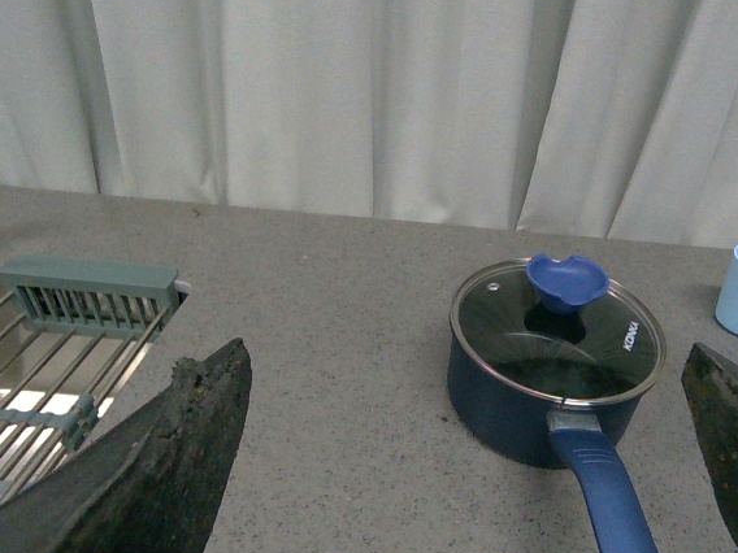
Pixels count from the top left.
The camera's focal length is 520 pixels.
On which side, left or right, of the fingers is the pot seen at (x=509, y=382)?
Right
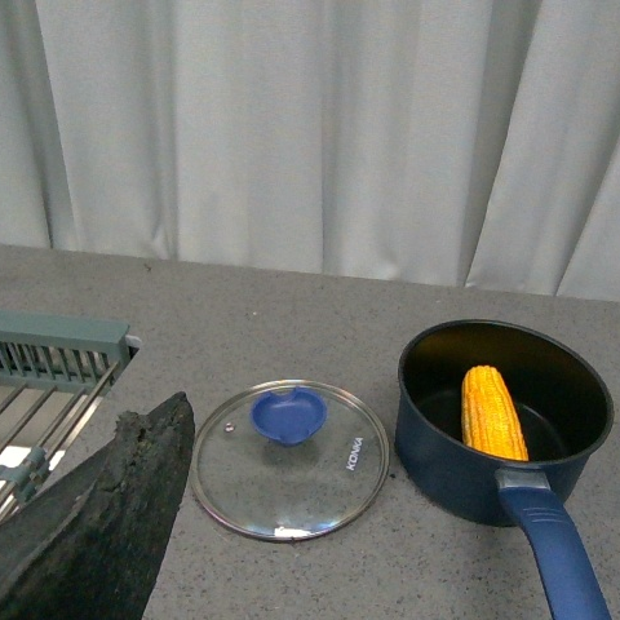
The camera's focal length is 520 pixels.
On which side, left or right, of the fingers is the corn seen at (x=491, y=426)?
Right
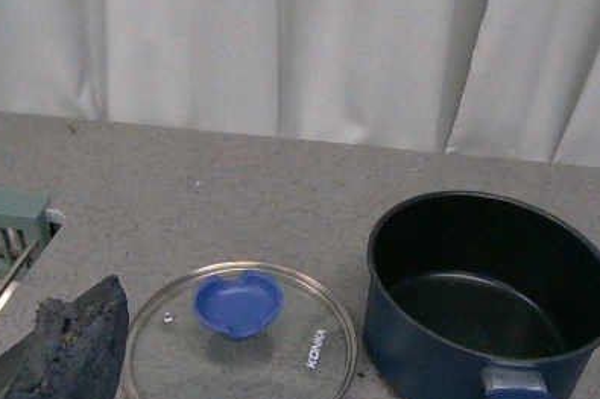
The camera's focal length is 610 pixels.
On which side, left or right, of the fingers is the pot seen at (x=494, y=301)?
Right
